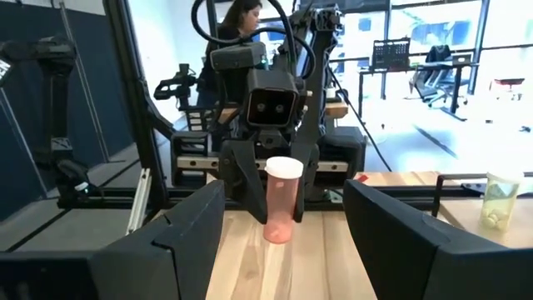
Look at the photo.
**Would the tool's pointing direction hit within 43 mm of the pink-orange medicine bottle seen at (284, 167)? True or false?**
True.

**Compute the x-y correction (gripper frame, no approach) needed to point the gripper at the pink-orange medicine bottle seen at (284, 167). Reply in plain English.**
The sideways and vertical offset from the gripper's axis to the pink-orange medicine bottle seen at (284, 167) is 3 mm to the right and 24 mm down.

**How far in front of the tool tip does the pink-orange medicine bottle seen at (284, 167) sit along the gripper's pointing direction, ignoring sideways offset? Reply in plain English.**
In the pointing direction, the distance still to close between the jaws and the pink-orange medicine bottle seen at (284, 167) is 76 mm.

